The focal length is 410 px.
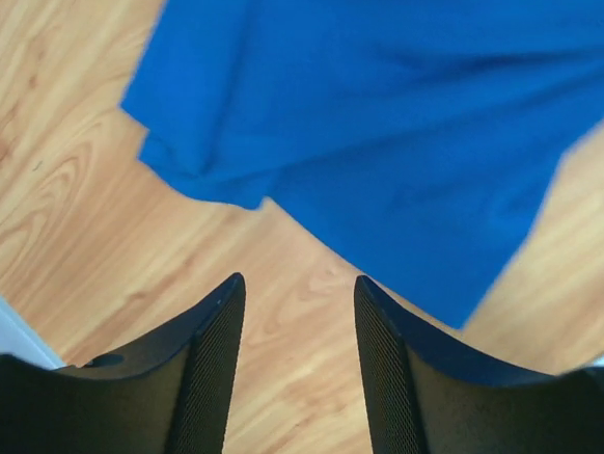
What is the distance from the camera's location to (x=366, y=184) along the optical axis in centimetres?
28.3

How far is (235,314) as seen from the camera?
128mm

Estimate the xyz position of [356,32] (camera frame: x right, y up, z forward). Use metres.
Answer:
(0.036, 0.127, 0.265)

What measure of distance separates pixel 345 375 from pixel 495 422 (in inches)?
11.41

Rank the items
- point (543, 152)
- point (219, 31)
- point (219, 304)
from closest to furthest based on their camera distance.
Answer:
1. point (219, 304)
2. point (543, 152)
3. point (219, 31)

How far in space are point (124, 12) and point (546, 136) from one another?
0.992ft

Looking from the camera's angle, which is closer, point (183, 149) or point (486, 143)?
point (486, 143)

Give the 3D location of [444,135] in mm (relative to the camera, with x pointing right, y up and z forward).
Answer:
(94, 60, 267)

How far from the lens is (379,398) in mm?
105

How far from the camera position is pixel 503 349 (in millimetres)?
292

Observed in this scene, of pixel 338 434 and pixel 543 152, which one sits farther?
pixel 338 434

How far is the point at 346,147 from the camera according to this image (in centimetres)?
28.0

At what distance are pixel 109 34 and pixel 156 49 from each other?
0.131 ft

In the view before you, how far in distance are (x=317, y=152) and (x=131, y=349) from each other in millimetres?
221

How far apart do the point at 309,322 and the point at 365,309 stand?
19.7 centimetres

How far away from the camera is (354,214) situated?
29.0 cm

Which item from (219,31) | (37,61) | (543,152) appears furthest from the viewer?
(37,61)

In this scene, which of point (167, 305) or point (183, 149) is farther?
point (167, 305)

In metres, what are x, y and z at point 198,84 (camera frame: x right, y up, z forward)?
(-0.074, 0.102, 0.290)

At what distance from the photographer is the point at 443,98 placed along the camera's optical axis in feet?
0.858

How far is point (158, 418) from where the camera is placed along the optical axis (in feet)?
0.202

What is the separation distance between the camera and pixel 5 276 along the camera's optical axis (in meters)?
0.361
